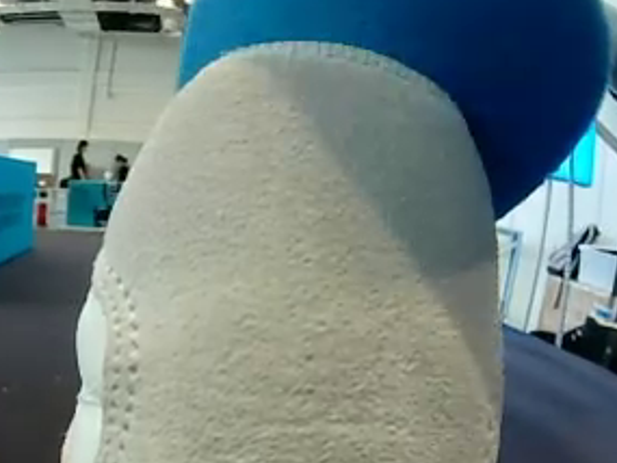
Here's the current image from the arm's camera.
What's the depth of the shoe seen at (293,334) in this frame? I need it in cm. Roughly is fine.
Its depth is about 5 centimetres.
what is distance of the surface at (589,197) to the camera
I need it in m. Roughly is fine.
2.77 metres from the camera.
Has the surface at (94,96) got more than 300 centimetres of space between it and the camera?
Yep.
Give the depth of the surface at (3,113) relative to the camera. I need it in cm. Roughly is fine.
Looks like 544 centimetres.
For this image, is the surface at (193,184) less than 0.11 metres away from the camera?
Yep.
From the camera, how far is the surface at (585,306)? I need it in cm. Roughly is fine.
About 249 centimetres.
